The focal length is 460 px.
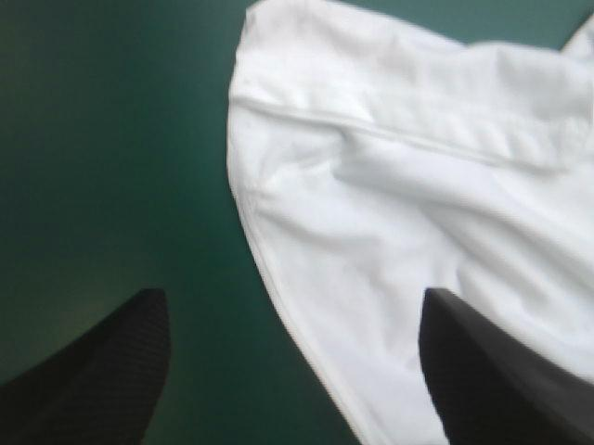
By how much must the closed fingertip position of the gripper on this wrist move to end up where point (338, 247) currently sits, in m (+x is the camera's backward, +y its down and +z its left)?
(-0.144, -0.004, -0.024)

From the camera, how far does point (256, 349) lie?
0.261 m

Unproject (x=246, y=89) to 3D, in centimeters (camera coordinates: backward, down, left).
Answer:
(-26.3, -6.3, 2.7)

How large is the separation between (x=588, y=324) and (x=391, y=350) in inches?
4.50

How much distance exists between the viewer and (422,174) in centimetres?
26.5

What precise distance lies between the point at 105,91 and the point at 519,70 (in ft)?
0.774

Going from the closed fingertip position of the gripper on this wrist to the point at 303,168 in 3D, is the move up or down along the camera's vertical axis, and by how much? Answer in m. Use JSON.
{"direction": "up", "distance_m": 0.050}

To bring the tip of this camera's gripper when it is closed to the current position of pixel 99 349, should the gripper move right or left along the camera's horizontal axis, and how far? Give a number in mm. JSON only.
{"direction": "left", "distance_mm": 37}

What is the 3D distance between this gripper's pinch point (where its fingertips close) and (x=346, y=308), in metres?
0.150

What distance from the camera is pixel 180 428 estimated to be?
25.9 cm

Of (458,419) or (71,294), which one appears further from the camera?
(71,294)

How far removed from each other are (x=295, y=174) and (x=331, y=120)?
0.037 metres

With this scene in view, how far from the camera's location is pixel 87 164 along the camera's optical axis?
0.852 ft

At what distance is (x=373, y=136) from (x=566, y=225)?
0.400 ft

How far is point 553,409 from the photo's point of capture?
6.7 centimetres

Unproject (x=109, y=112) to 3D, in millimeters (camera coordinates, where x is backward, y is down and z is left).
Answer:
(-260, -49, 104)

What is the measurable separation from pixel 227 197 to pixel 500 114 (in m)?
0.164

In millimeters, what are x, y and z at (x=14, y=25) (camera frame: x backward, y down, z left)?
(-260, -98, 156)

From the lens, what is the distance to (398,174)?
0.265m

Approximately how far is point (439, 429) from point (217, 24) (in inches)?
10.35

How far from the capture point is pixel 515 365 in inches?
3.17

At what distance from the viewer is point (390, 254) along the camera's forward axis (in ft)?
0.868

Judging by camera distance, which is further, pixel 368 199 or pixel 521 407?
pixel 368 199

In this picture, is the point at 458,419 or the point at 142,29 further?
the point at 142,29

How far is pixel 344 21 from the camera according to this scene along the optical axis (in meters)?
0.264
